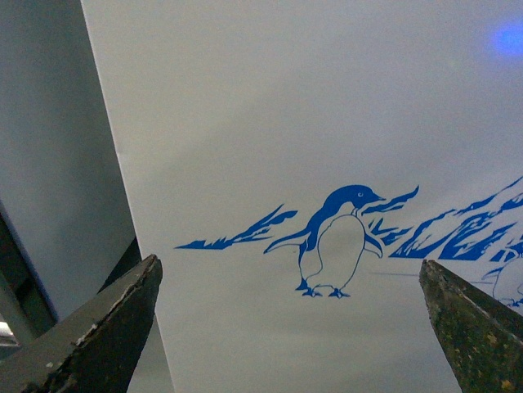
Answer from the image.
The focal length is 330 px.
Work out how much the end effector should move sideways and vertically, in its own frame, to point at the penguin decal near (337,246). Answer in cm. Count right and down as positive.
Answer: 5.6, 10.5
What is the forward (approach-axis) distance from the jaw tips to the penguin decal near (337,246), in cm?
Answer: 14.5
